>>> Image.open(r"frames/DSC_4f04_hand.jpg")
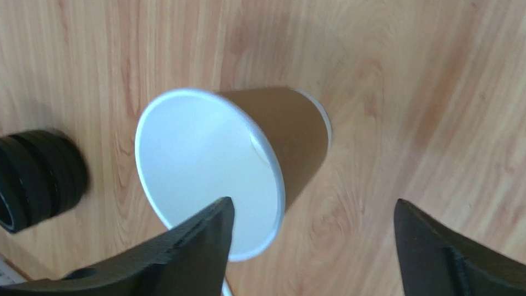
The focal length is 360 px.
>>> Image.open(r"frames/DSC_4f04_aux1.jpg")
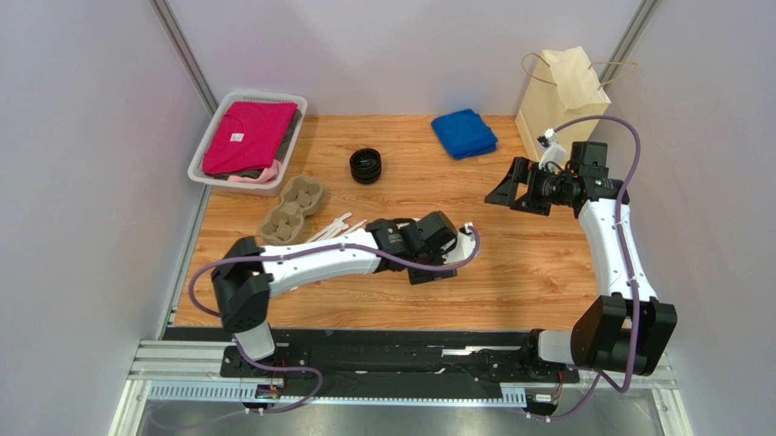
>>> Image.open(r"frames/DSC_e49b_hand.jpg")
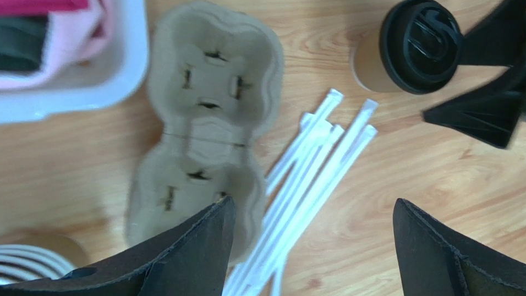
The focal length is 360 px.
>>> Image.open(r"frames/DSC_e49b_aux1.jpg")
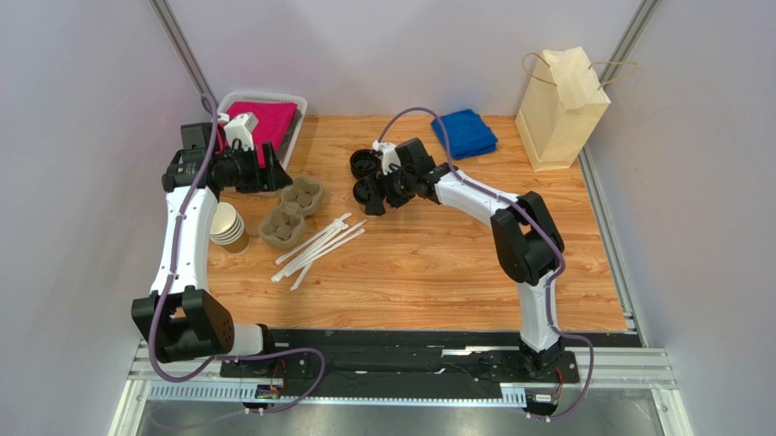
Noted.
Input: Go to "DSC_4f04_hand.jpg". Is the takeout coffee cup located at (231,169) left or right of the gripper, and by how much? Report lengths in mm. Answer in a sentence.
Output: The off-center distance of the takeout coffee cup located at (231,169) from the gripper centerline is 38 mm left.
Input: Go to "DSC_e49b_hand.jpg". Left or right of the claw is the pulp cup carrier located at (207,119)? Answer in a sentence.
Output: To bring the tool in line with the pulp cup carrier located at (207,119), nudge it left.
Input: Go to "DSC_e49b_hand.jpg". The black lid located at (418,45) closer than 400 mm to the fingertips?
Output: yes
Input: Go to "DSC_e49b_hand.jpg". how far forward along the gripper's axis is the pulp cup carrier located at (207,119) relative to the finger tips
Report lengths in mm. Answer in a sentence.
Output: The fingertips would draw even with the pulp cup carrier located at (207,119) after a forward move of 130 mm.
